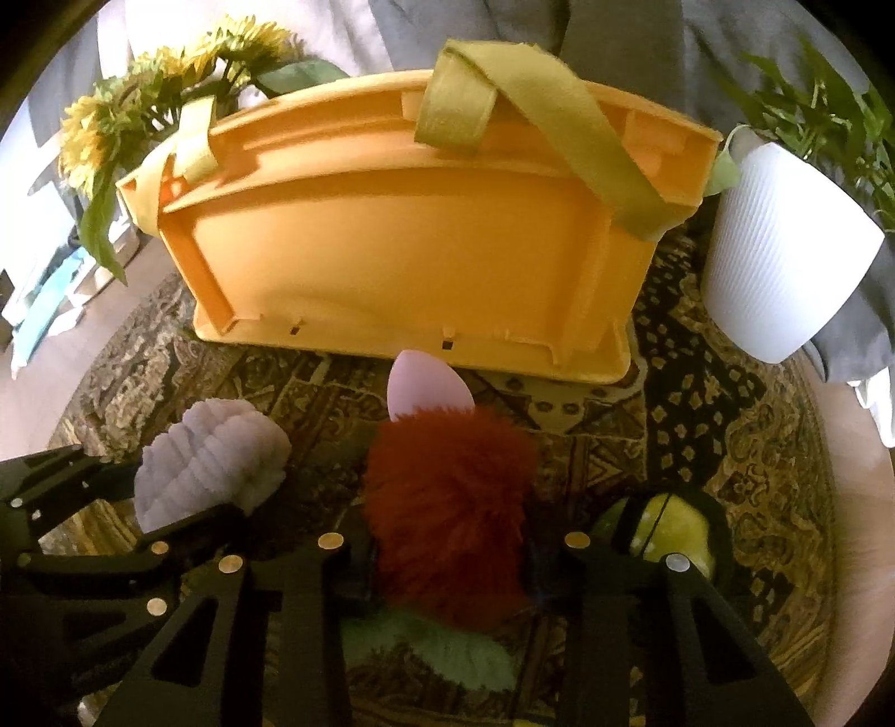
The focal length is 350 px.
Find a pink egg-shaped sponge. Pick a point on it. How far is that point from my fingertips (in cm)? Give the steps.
Where the fingertips would meet: pixel (455, 479), depth ≈ 12.9 cm
Pink egg-shaped sponge: pixel (428, 389), depth ≈ 13.8 cm
Ahead = object depth - fingertip depth = 13.8 - 12.9 = 0.9 cm
Right of the fingertips ≈ -1.1 cm
Down from the fingertips ≈ -3.5 cm
Distance = sqrt(ahead^2 + right^2 + down^2) = sqrt(0.9^2 + (-1.1)^2 + (-3.5)^2) = 3.8 cm
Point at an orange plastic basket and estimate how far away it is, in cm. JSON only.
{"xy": [403, 246], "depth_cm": 13.9}
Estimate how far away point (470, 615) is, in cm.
7.4
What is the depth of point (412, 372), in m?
0.138
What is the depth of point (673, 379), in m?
0.182
